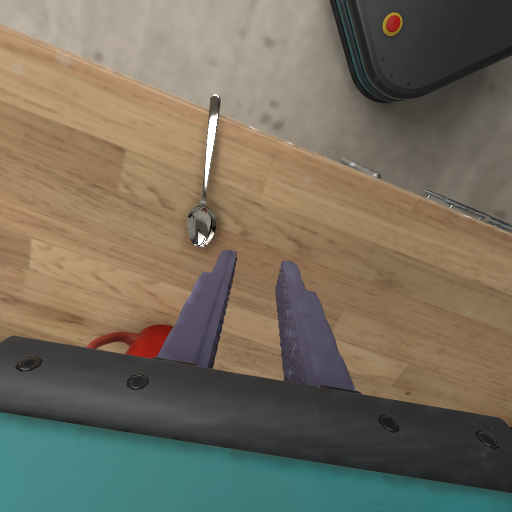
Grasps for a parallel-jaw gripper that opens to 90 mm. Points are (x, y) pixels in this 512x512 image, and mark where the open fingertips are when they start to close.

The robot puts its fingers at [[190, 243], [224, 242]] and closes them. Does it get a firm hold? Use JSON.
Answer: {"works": false, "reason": "off_balance"}

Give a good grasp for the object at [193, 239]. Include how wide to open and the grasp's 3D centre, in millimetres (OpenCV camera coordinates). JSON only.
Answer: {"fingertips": [[191, 187], [222, 189]], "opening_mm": 29, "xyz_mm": [-47, -64, 286]}

